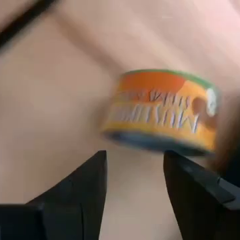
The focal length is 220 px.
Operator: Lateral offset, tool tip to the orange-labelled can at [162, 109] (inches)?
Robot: right 0.4 in
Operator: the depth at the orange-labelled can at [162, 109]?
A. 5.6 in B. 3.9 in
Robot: B.
